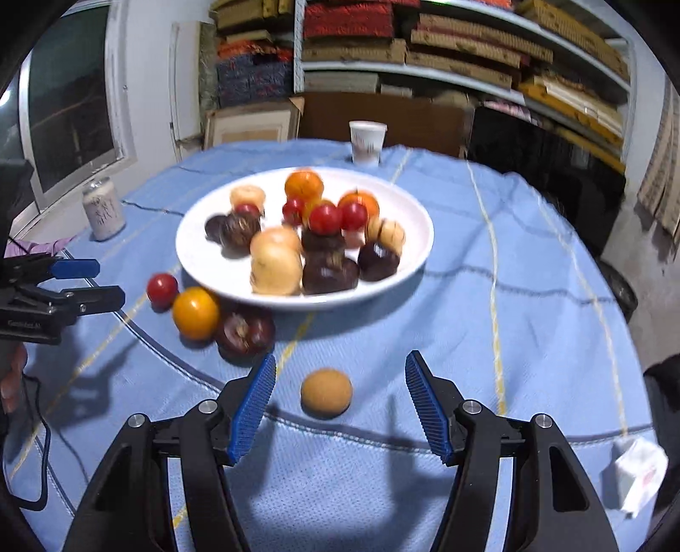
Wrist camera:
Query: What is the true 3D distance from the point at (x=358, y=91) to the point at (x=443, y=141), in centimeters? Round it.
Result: Roughly 51 centimeters in a straight line.
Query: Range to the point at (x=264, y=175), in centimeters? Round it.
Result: 32 centimeters.
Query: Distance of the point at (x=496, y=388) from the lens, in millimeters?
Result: Depth: 151 millimeters.
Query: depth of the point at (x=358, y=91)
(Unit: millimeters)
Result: It's 1064 millimeters away.
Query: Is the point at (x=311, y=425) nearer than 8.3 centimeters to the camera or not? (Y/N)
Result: N
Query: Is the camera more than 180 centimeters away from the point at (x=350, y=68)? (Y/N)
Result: N
